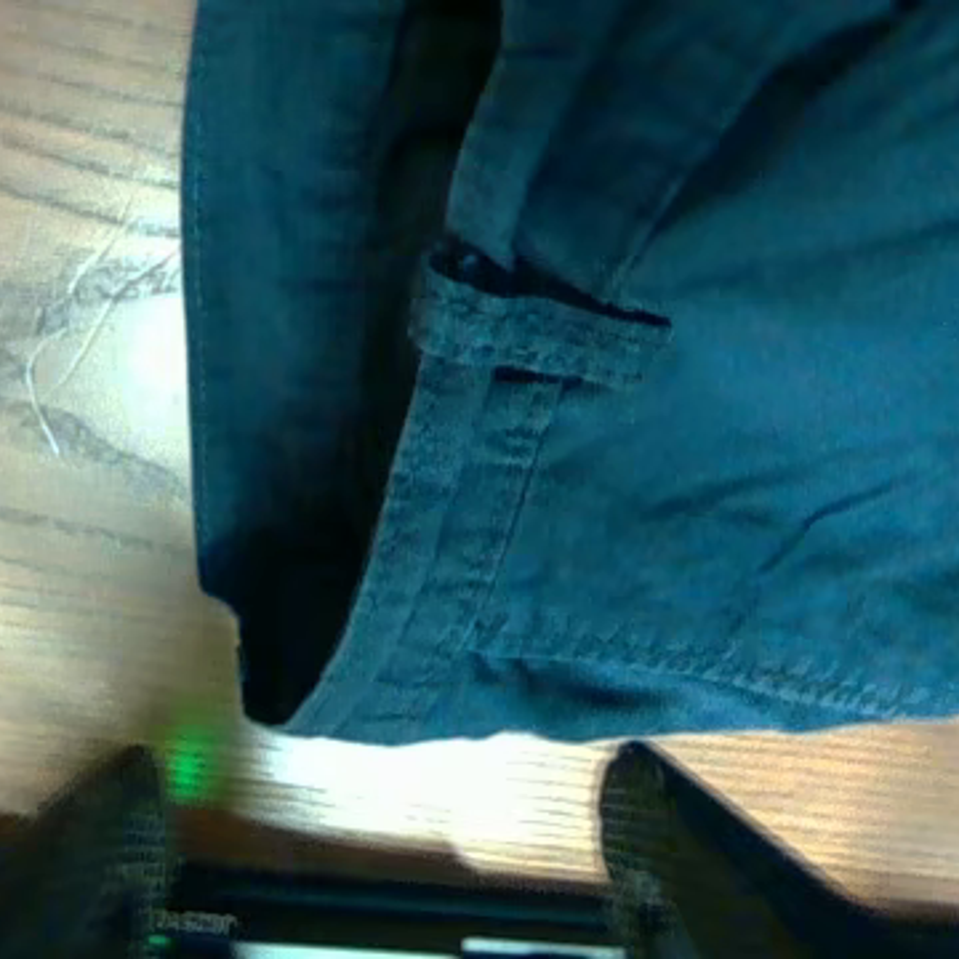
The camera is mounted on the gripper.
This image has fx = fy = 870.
Query: What move in the plane at right angles to the fingers makes the tool tip face the navy cloth at <712, 294> head-on?
Result: 73 mm right, 25 mm up.
Query: Report the distance the navy cloth at <712, 294> lies ahead of the fingertips along the gripper's heading.
Result: Approx. 120 mm.
